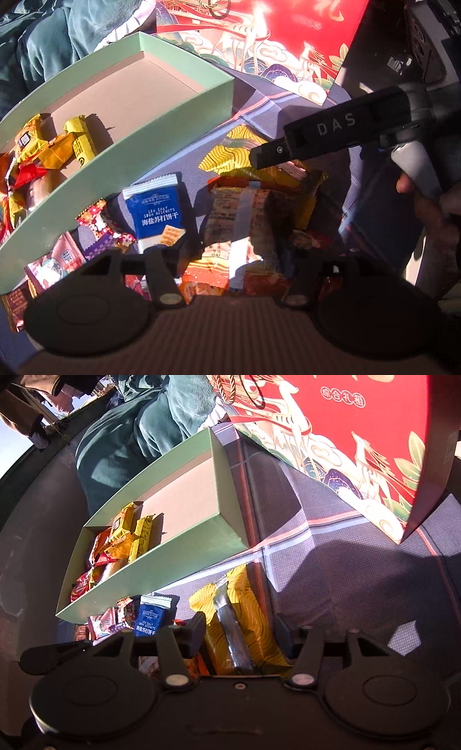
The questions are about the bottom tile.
[request] Along the optical axis, what's the offset from the yellow patterned packet at column 242, row 623 to the grey-purple woven cloth at column 346, row 570 (m)? Tell me briefly.
[reply] 0.025 m behind.
[request] Give me the depth of the blue soda biscuit packet at column 150, row 617. (in m) Tell me briefly.
[reply] About 0.221 m from the camera.
[request] Let me know the depth of the pale green box at column 184, row 565. (in m) Tell me briefly.
[reply] 0.220 m or so.
[request] From this vantage point, how far off is the large red gift box at column 359, row 433 (m)? Tell me briefly.
[reply] Roughly 0.110 m from the viewpoint.
[request] Of the spot at pixel column 76, row 578 and the spot at pixel column 110, row 609, which has the smaller depth? Tell me briefly.
[reply] Closer: the spot at pixel column 110, row 609
[request] Between the grey-purple woven cloth at column 346, row 570 and the pale green box at column 184, row 565, how far is it (m)? Tell me briefly.
[reply] ~0.156 m
[request] Depth order question: does the spot at pixel column 127, row 598 come after the spot at pixel column 372, row 405 going away from the camera? Yes or no?
[reply] Yes
[request] Estimate the depth separation of the spot at pixel column 83, row 517 relative to the spot at pixel column 364, row 533. (in m) Answer in a sentence.
[reply] I'd say 0.922 m.
